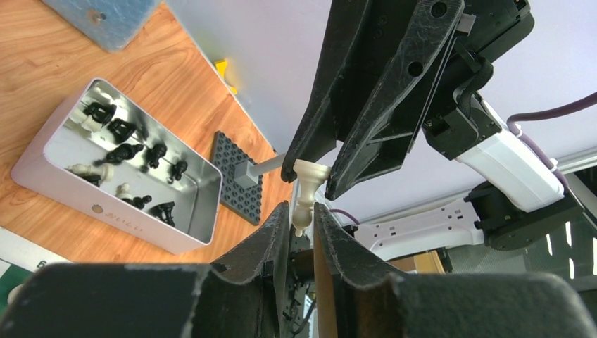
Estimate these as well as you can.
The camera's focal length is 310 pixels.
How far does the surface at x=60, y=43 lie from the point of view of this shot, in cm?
33.4 cm
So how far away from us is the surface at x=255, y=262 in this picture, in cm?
7.7 cm
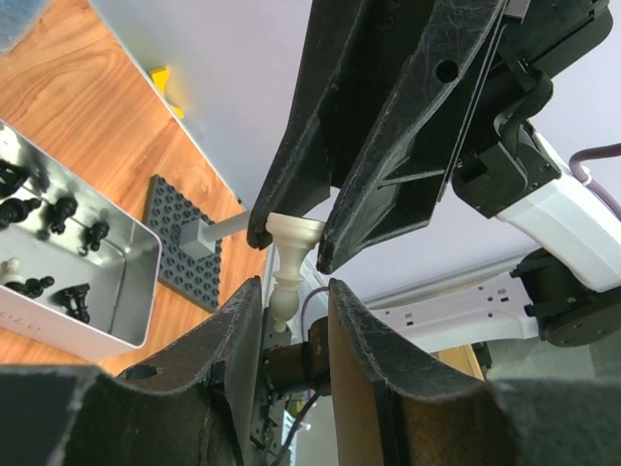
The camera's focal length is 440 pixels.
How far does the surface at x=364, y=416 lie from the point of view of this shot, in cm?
6.9 cm
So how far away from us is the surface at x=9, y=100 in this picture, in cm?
36.7 cm
